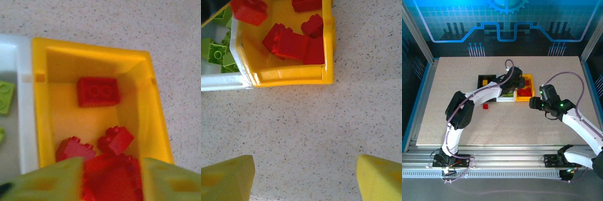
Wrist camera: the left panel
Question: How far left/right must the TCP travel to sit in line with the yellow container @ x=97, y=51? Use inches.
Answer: left 0.6 inches

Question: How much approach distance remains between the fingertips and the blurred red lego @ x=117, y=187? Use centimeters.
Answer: about 3.8 centimeters

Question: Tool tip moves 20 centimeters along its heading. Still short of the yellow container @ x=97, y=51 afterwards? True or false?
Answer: false

